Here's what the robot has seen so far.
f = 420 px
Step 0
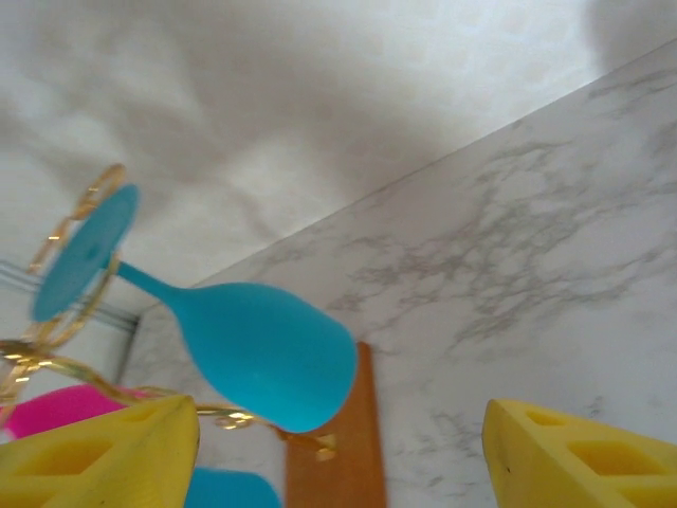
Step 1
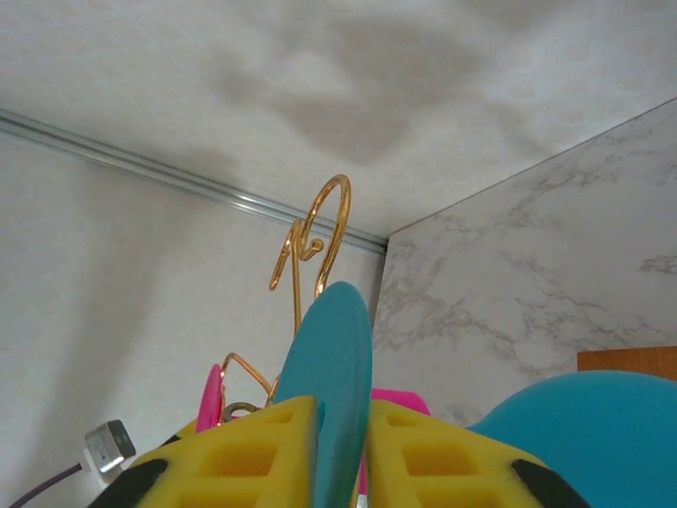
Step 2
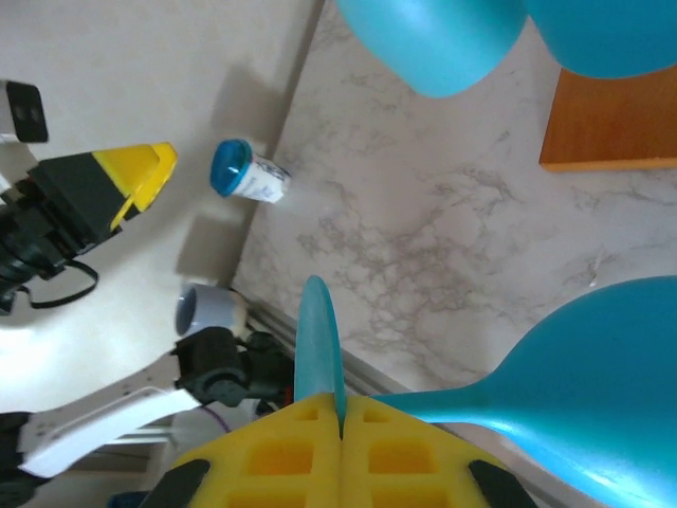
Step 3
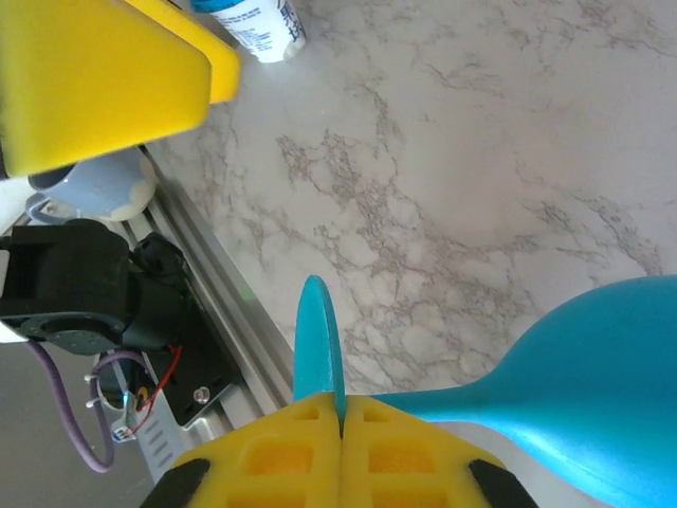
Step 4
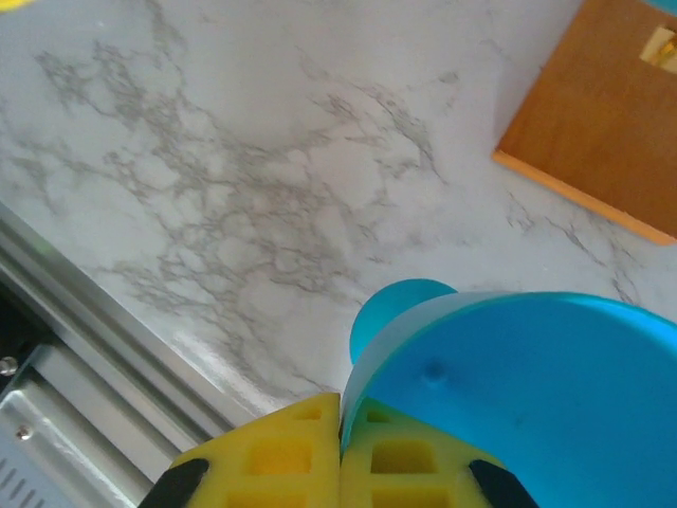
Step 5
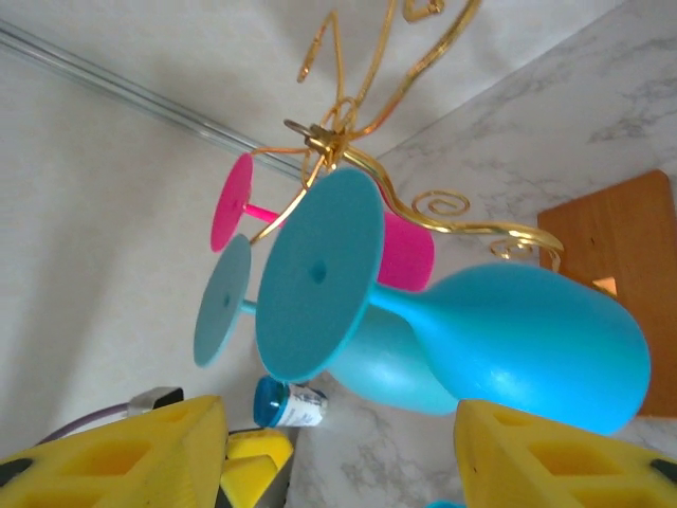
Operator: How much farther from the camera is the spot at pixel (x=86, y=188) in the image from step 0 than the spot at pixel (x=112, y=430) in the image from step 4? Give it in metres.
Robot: 0.323 metres
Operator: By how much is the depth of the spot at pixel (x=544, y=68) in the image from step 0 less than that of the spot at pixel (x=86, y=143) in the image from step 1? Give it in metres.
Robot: 0.303 metres
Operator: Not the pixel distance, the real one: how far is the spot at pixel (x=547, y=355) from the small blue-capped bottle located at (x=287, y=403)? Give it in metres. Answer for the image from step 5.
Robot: 0.584 metres
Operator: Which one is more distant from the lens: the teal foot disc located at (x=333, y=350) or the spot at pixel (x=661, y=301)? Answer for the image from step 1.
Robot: the spot at pixel (x=661, y=301)
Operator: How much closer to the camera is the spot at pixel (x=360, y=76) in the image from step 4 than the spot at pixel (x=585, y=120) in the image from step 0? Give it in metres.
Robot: 0.154 metres
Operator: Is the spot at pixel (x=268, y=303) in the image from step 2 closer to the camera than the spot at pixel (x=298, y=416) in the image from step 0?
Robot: no
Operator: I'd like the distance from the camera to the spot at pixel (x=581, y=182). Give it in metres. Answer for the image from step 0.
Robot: 0.427 metres
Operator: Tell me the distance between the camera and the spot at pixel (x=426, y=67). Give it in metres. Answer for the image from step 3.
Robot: 0.380 metres
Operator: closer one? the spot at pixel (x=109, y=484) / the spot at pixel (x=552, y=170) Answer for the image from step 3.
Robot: the spot at pixel (x=552, y=170)
